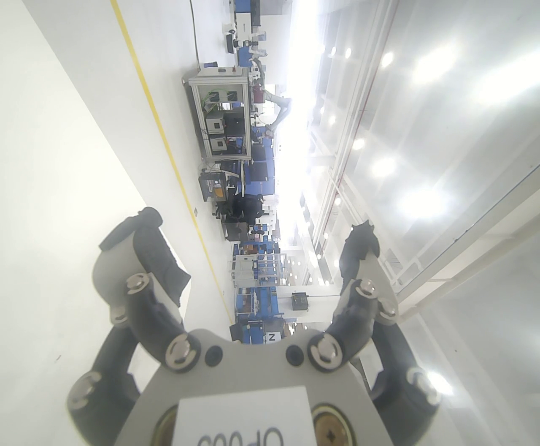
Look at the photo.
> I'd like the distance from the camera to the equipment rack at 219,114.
303.5 cm.
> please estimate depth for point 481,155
348.0 cm.
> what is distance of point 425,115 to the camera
422.8 cm.
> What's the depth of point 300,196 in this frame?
777.1 cm.
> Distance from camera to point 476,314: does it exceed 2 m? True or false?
True.
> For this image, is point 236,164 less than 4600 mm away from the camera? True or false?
True.
